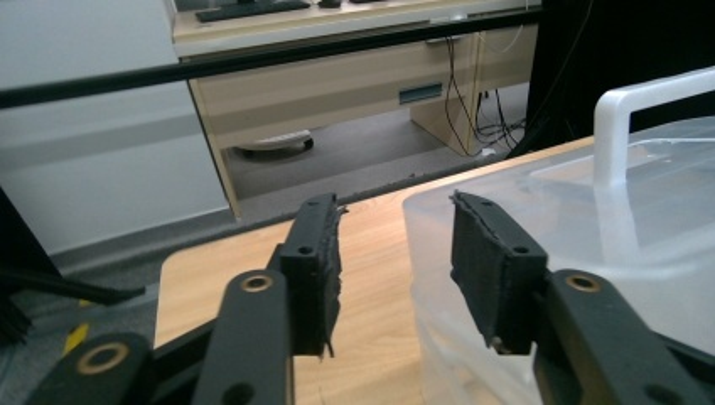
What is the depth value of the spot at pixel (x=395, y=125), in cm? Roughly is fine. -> The spot at pixel (x=395, y=125) sits about 215 centimetres away.
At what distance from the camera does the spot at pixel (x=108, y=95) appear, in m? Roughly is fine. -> It's about 1.14 metres away.
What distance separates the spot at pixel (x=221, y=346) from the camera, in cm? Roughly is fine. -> Somewhere near 5 centimetres.
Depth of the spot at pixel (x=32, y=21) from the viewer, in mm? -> I'd say 989 millimetres.
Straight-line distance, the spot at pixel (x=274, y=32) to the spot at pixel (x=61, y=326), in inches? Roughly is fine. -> Straight line: 46 inches.
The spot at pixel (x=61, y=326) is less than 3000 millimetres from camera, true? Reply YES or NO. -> YES
